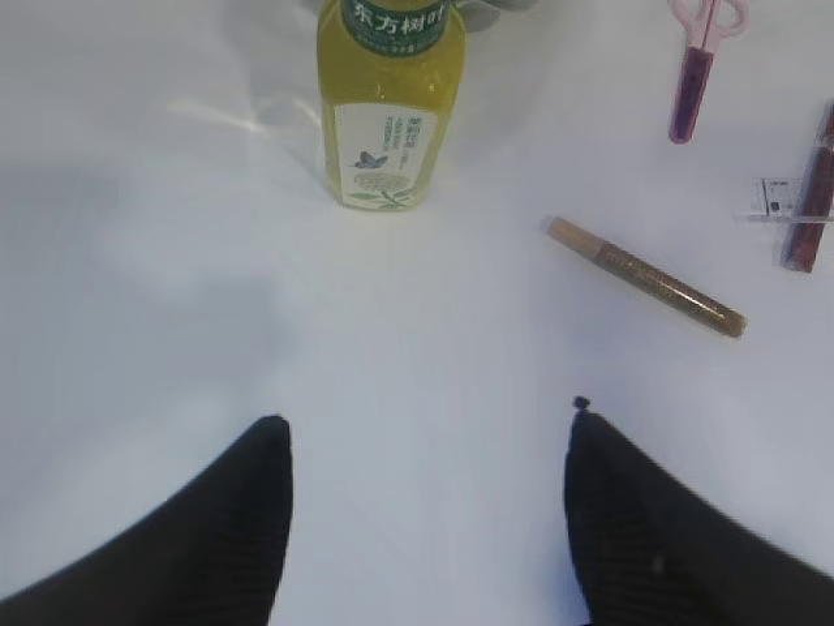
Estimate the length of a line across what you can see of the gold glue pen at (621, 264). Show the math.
True size ≈ 13.0 cm
Opposite edges: (550, 225), (743, 331)
Size in pixels = √((743 − 550)² + (331 − 225)²) = 220 px
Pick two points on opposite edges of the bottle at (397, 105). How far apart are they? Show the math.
True size ≈ 5.5 cm
Opposite edges: (323, 105), (452, 105)
Size in pixels = 452 − 323 = 129 px
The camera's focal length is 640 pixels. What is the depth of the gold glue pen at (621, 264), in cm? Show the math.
Distance from the camera = focal length × true size / size in pixels = 640 × 13.0 / 220 = 37.8 cm
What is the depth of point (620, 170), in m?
0.41
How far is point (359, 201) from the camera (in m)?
0.37
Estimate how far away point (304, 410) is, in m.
0.35
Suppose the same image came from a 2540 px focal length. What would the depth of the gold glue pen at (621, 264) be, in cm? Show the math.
Distance from the camera = focal length × true size / size in pixels = 2540 × 13.0 / 220 = 150.1 cm
